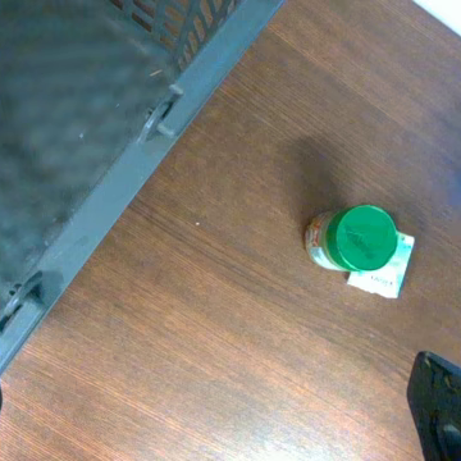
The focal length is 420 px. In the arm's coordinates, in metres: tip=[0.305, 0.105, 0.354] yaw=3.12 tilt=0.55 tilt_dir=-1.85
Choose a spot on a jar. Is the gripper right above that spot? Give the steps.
Jar: at (352, 237)
Where the gripper would land: (153, 284)
Error right in the picture ≈ 0.189 m
Error up in the picture ≈ 0.051 m
Picture right, in the arm's axes = (cos(yaw), sin(yaw)) = (cos(3.12), sin(3.12)) = (-1.000, 0.022)
Picture up, in the arm's axes = (-sin(yaw), cos(yaw)) = (-0.022, -1.000)
Move = error right × picture right + error up × picture up = 0.189 × (-1.000, 0.022) + 0.051 × (-0.022, -1.000) = (-0.190, -0.047) m
Target = tip + move = (0.305, 0.105) + (-0.190, -0.047) = (0.115, 0.058) m
Length of the move = √((-0.190)² + (-0.047)²) = 0.196 m
Lined up (within 0.02 m)? 0.196 ≥ 0.02, so no
